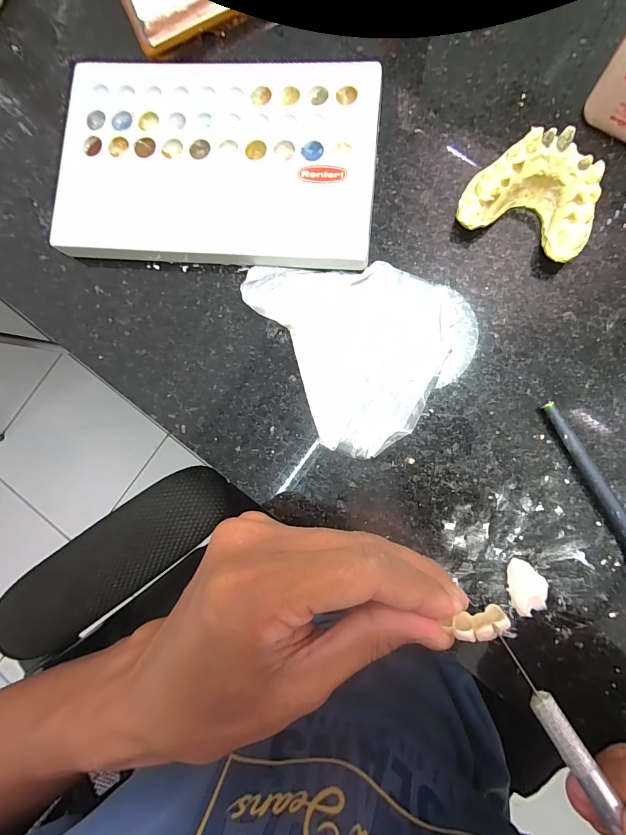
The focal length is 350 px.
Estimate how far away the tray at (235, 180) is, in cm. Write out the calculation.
Edge pixels: (61, 154), (375, 168)
True size ~ 15.1 cm
Size in the image = sqrt((375 - 61)**2 + (168 - 154)**2) = 314 px
Distance from the camera = focal length * true size / size in the image = 350 * 15.1 / 314 = 16.8 cm
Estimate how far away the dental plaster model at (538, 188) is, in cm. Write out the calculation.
Edge pixels: (467, 183), (592, 229)
True size ~ 5.7 cm
Size in the image = sqrt((592 - 467)**2 + (229 - 183)**2) = 133 px
Distance from the camera = focal length * true size / size in the image = 350 * 5.7 / 133 = 15.0 cm
